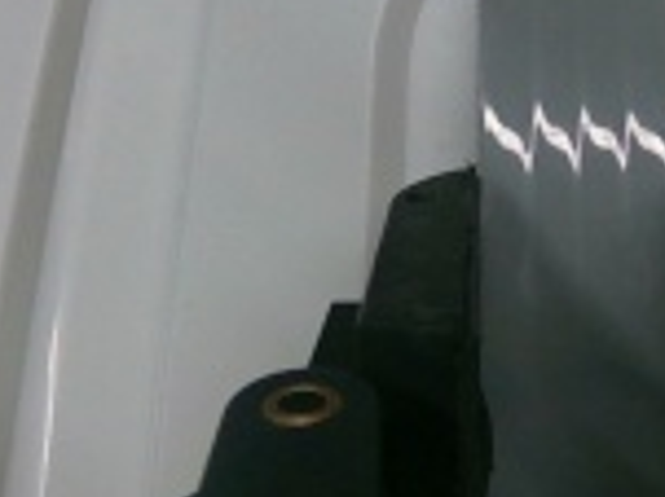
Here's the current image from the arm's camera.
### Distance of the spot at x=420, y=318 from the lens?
Around 7.7 centimeters.

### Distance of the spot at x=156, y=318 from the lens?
Around 15.6 centimeters.

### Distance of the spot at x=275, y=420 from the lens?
Around 7.1 centimeters.

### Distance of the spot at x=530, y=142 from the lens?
Around 11.9 centimeters.

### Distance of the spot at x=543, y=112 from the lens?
Around 12.1 centimeters.

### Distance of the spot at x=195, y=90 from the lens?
Around 17.4 centimeters.

